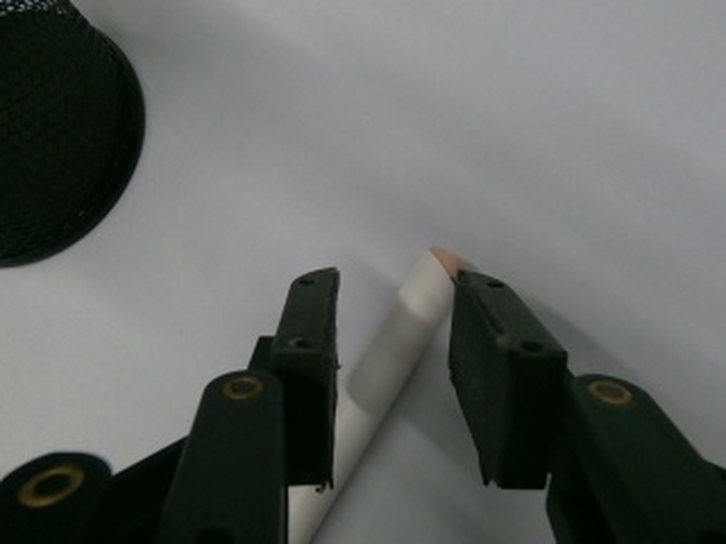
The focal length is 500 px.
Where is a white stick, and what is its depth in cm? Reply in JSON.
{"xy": [425, 295], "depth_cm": 11.9}
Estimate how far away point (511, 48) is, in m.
0.140
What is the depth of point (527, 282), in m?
0.128
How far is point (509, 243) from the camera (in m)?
0.130
